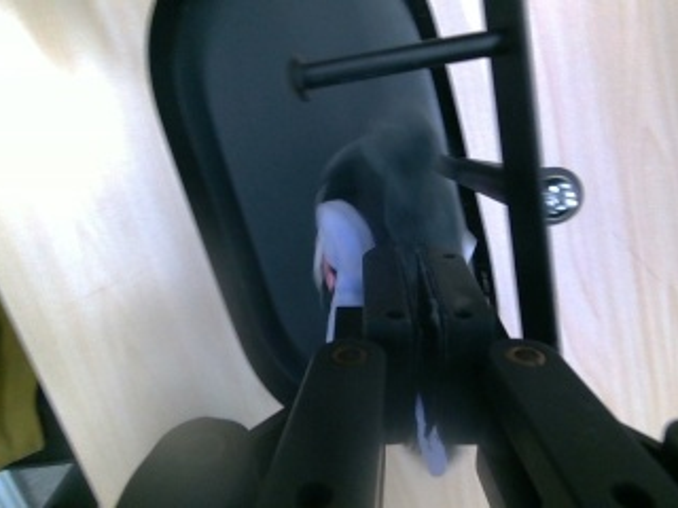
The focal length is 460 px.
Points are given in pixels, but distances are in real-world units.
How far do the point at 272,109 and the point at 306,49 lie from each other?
38mm

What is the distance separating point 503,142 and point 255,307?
0.772ft

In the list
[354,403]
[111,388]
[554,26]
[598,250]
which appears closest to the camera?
[354,403]

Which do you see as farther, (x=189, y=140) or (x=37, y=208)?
(x=37, y=208)

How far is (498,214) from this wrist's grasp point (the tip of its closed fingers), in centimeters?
18.0

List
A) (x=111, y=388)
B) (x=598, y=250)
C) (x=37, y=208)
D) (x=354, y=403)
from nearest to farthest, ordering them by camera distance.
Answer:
1. (x=354, y=403)
2. (x=598, y=250)
3. (x=37, y=208)
4. (x=111, y=388)

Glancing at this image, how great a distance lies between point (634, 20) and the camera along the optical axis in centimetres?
24.3

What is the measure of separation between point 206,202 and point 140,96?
71 millimetres

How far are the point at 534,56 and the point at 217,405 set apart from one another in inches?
11.86

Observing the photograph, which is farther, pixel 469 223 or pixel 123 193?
pixel 123 193

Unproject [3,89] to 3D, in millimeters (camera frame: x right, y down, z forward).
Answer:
(-199, -98, 285)

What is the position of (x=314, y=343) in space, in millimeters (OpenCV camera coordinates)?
(-15, 60, 305)

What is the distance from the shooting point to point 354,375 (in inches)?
2.63

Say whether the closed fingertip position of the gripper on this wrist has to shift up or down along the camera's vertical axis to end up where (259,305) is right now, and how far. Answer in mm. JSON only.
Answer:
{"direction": "down", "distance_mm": 25}

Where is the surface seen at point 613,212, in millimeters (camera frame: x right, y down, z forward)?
(167, -25, 268)

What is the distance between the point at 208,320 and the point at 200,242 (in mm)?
53

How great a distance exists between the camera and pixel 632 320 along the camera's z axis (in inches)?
11.13

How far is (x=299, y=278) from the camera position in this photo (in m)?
0.295

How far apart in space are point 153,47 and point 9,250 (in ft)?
0.542

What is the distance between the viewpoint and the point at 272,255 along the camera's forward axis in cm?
29.3

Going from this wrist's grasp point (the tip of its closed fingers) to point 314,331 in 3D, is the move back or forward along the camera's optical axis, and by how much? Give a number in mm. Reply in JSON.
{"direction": "forward", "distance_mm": 192}

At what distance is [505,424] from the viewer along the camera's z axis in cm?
6.3

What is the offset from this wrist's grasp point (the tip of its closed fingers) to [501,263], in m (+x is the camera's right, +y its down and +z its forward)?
(0.084, -0.003, 0.165)

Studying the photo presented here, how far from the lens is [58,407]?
33.9 centimetres

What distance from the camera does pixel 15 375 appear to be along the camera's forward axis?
1.307 feet

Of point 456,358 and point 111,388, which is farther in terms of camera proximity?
point 111,388

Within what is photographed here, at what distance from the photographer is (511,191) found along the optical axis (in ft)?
0.269
